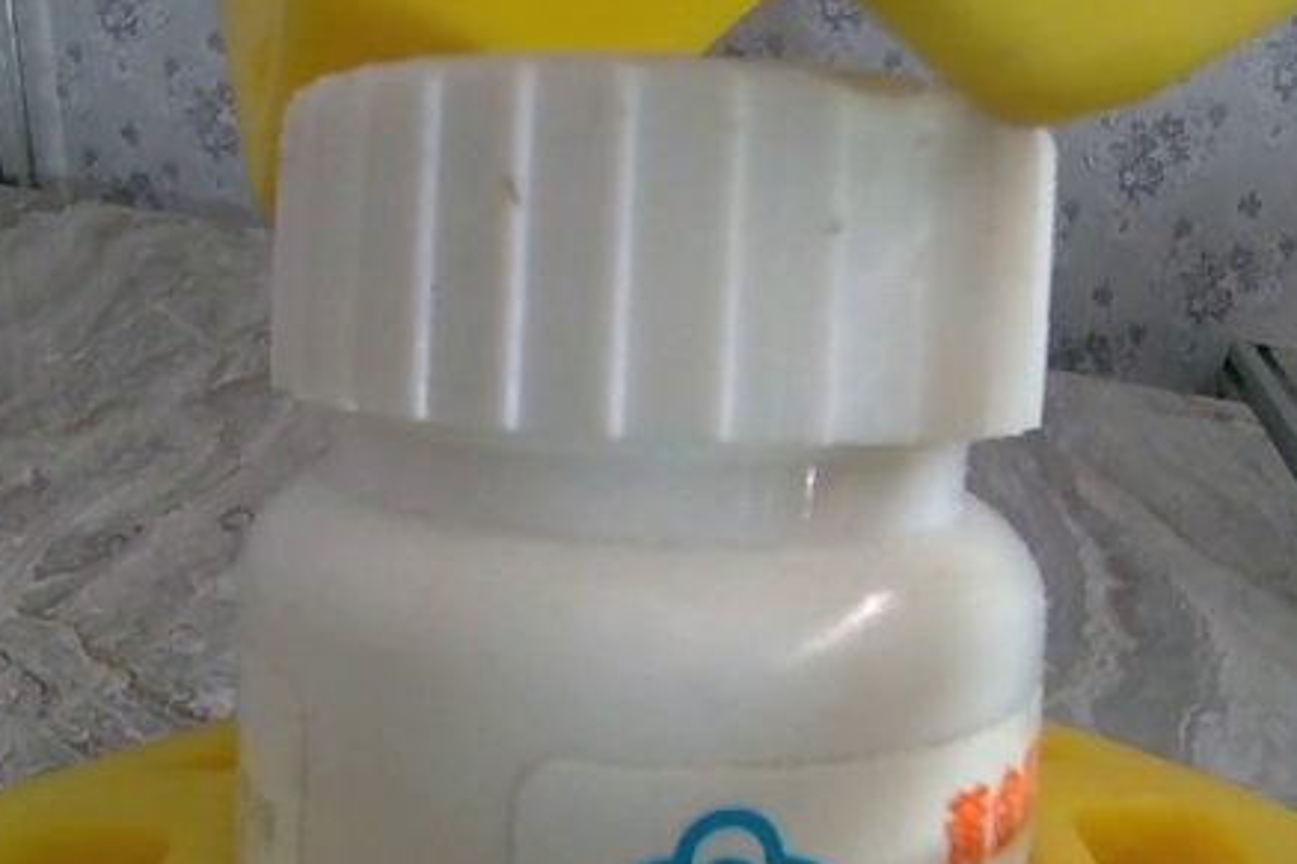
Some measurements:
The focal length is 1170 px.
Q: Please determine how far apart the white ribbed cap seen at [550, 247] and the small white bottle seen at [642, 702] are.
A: about 0.7 inches
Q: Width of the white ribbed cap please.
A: about 0.6 inches
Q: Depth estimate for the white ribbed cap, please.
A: about 1.8 inches
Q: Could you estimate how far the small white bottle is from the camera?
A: about 1.8 inches
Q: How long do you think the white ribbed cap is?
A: about 1.5 inches
